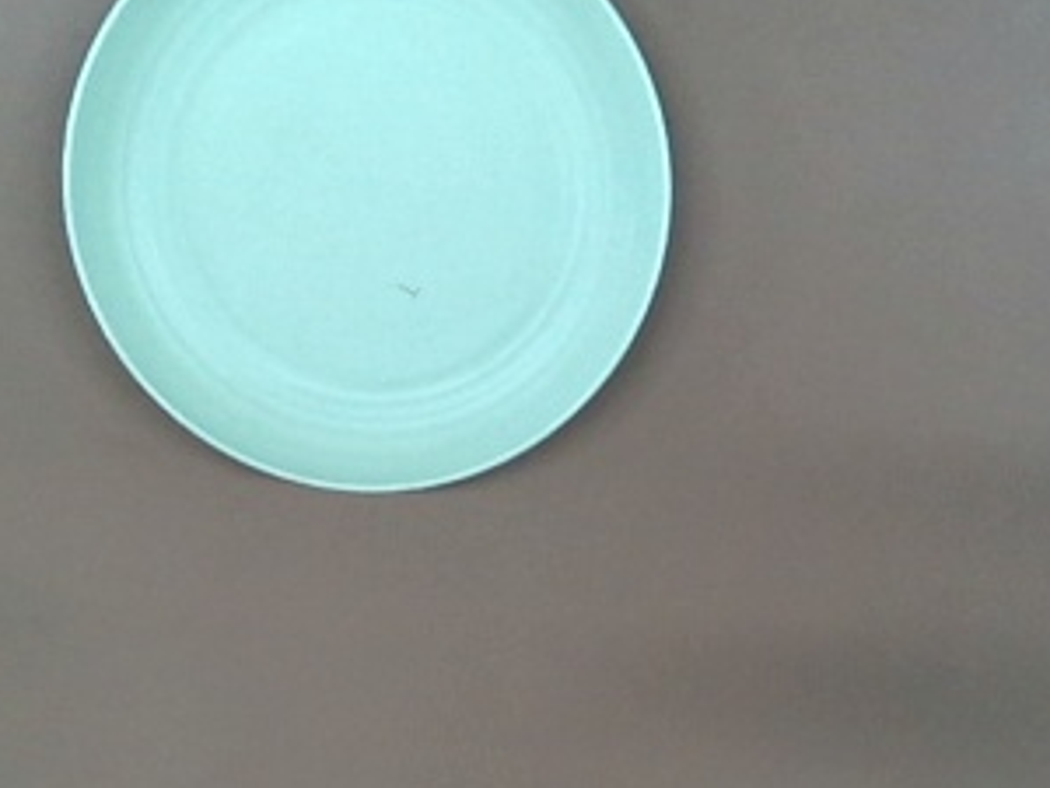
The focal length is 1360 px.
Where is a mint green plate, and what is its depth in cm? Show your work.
Location: (372, 166)
Edges: (64, 183), (670, 183)
Span in the image = 670 - 64 = 606 px
Real span ≈ 22.9 cm
Distance from the camera = focal length * real span / span in the image = 1360 * 22.9 / 606 = 51.4 cm
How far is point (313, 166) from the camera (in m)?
0.523
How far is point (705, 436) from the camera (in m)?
0.553
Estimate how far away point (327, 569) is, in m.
0.566
